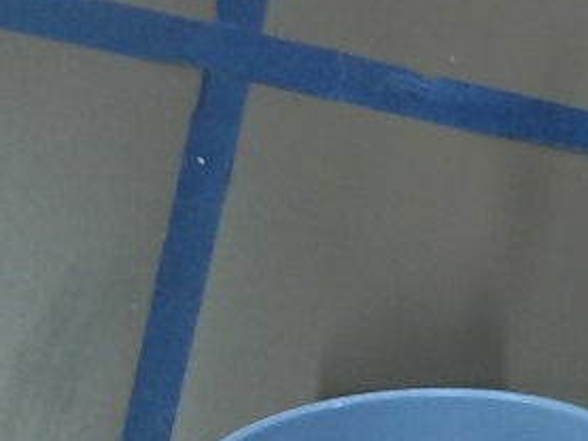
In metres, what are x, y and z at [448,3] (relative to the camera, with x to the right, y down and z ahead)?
(0.032, -0.045, 0.200)

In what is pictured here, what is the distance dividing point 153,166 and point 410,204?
5.3cm

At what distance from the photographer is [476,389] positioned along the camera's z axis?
20.3 cm

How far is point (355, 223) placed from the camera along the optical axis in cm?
20.5

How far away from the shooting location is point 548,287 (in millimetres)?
201

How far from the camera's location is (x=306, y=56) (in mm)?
204

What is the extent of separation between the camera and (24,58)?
0.21 m

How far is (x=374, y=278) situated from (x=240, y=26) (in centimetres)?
5.8

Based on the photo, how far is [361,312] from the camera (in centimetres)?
20.5

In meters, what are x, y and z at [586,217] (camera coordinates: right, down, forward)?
(0.061, -0.001, 0.199)

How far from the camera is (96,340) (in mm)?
212

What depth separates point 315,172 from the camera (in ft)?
0.67

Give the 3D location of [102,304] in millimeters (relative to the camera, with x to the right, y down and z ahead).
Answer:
(-39, 18, 212)

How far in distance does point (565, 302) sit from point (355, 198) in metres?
0.05

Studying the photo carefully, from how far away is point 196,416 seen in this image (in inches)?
8.29

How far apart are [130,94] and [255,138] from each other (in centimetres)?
2.7
